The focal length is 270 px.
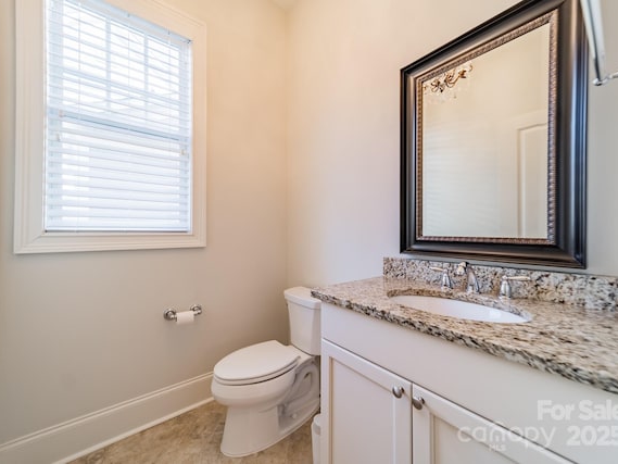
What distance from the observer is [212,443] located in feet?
4.47

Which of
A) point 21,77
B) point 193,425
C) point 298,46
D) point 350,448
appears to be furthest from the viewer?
point 298,46

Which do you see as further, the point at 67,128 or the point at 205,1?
the point at 205,1

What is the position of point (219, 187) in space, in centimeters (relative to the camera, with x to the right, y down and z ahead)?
(-60, -30, 177)

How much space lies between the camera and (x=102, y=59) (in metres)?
1.37

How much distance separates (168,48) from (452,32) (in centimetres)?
154

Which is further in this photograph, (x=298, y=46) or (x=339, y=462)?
(x=298, y=46)

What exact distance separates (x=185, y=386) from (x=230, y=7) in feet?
8.19

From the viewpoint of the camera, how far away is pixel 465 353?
2.09 ft

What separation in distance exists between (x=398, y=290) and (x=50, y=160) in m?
1.70

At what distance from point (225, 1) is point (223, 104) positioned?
2.28 feet

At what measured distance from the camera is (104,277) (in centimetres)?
138

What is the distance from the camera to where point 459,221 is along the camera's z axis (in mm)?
1159

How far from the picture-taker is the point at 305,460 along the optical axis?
1.28 m

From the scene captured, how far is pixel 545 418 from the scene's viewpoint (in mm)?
528

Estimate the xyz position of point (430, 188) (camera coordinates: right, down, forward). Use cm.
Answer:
(56, -20, 126)

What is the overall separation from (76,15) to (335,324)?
1921 millimetres

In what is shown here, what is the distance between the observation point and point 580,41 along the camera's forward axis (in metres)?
0.84

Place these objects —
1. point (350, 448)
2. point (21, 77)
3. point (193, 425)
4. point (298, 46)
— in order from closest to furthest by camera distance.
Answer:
point (350, 448) → point (21, 77) → point (193, 425) → point (298, 46)

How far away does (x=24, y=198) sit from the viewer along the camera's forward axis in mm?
1164

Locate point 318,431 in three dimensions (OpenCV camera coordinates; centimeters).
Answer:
(4, 86, 115)

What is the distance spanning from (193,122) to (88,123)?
1.73 feet

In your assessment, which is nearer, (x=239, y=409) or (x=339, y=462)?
(x=339, y=462)
